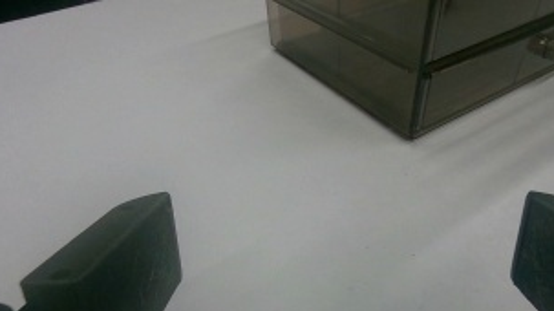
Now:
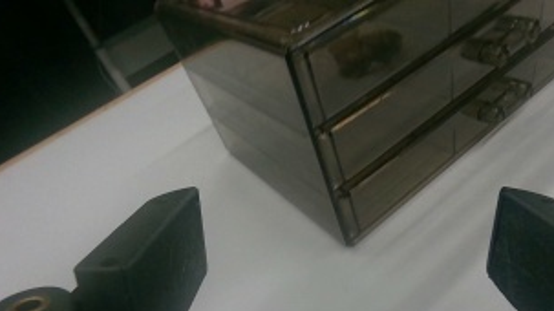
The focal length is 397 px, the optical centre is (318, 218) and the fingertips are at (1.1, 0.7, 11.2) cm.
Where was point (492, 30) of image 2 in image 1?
out of view
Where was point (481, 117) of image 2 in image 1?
[546, 53]
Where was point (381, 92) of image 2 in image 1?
out of view
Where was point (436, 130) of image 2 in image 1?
[511, 47]
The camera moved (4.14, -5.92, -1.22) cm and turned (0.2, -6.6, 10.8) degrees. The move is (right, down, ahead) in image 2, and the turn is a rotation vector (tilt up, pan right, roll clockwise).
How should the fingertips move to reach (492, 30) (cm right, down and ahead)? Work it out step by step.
In image 1: out of view, so can't triangulate
Depth by eye ~ 18.7 cm
Right of the camera ~ 8.3 cm
Down from the camera ~ -9.0 cm
From the fingertips = (right, down, depth) - fingertips = (8.3, -9.0, 18.7) - (1.1, 0.7, 11.2) = (7.2, -9.7, 7.5) cm
Is that point where the fingertips would close? no
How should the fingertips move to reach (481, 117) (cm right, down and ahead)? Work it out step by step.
In image 1: (546, 53)
Lens distortion: small
Without the rotation = (546, 53) rotated by (-0.2, 6.6, -10.8) degrees = (572, -4)
Parallax in y = -4 - 117 = -121 px
Pixels from centre = -4 - 218 = -222 px
Depth = (focal length * move down - pixels from centre * move ahead) / parallax = (397 * (-5.92) - (-222) * (-1.22)) / (-121) = (-2350.24 - 270.84) / (-121) = -2621.08 / (-121) = 21.7 cm
Right of the camera = (x - centre x) * depth / focal length = (481 - 318) * 21.7 / 397 = 8.9 cm
Down from the camera = (y - centre y) * depth / focal length = (117 - 218) * 21.7 / 397 = -5.5 cm
From the fingertips = (right, down, depth) - fingertips = (8.9, -5.5, 21.7) - (1.1, 0.7, 11.2) = (7.8, -6.2, 10.5) cm
Is that point where the fingertips would close? no
